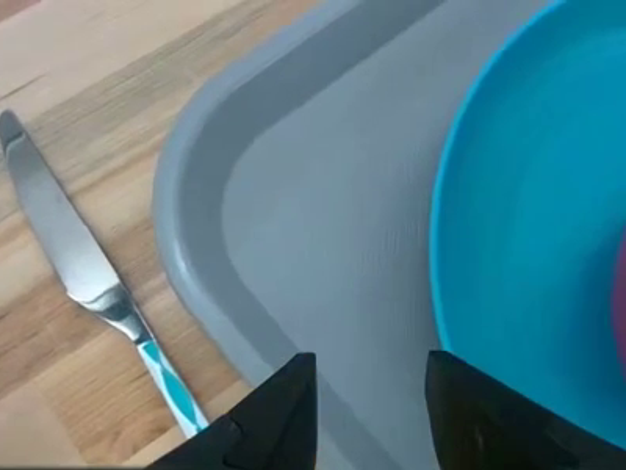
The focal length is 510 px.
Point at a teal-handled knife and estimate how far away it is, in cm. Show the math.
Pixel: (80, 267)
Edge pixels: (66, 293), (111, 265)
Apparent span = √((111 - 66)² + (293 - 265)²) = 53 px
True span ≈ 2.0 cm
Depth = focal length × true span / apparent span = 510 × 2.0 / 53 = 19.2 cm
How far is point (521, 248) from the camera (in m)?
0.201
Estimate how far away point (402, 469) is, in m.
0.190
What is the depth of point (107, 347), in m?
0.191
